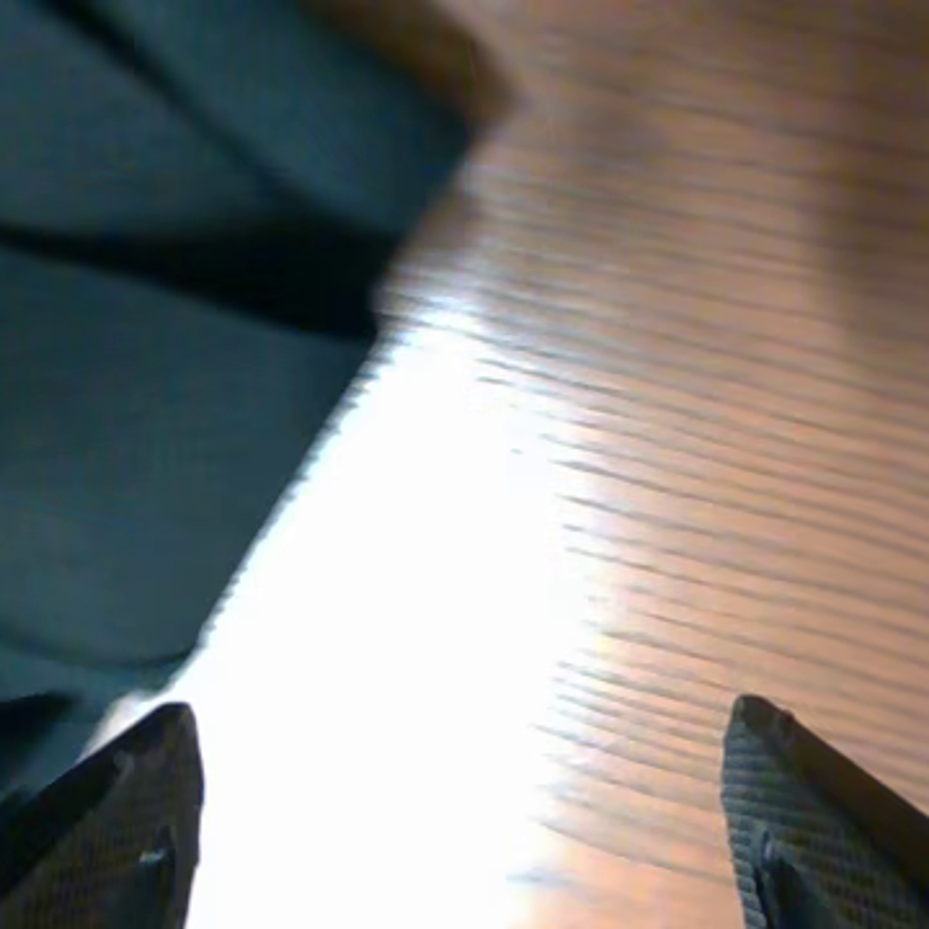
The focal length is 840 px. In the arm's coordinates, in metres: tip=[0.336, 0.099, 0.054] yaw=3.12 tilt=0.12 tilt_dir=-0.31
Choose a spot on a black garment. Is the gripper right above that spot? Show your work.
Black garment: at (27, 220)
Going straight down, the gripper lands at: (498, 510)
Error right in the picture ~ -0.083 m
Error up in the picture ~ 0.051 m
Picture right, in the arm's axes = (cos(yaw), sin(yaw)) = (cos(3.12), sin(3.12)) = (-1.000, 0.022)
Picture up, in the arm's axes = (-sin(yaw), cos(yaw)) = (-0.022, -1.000)
Move = error right * picture right + error up * picture up = -0.083 * (-1.000, 0.022) + 0.051 * (-0.022, -1.000) = (0.082, -0.053) m
Target = tip + move = (0.336, 0.099) + (0.082, -0.053) = (0.418, 0.046) m
Length of the move = sqrt(0.082**2 + (-0.053)**2) = 0.098 m
Lined up (within 0.02 m)? 0.098 >= 0.02, so no
